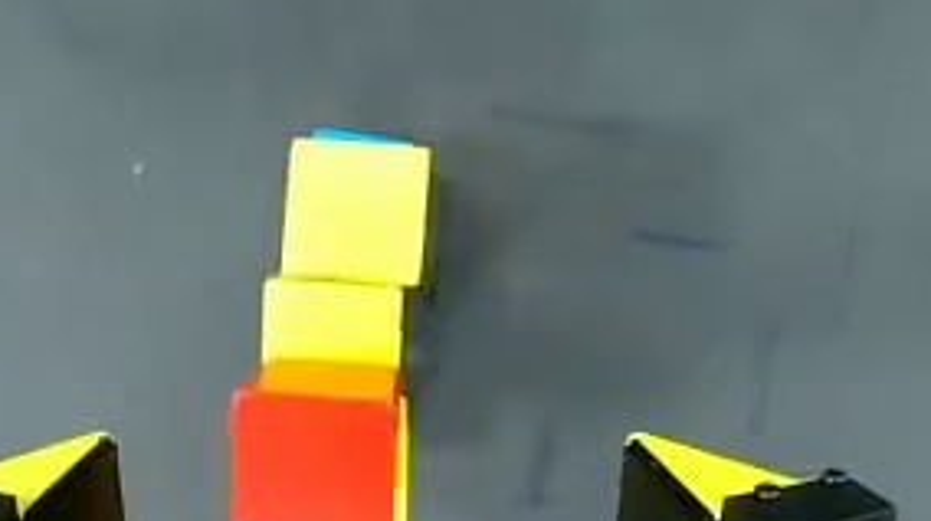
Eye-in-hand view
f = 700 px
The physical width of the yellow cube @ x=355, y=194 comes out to 31 mm.
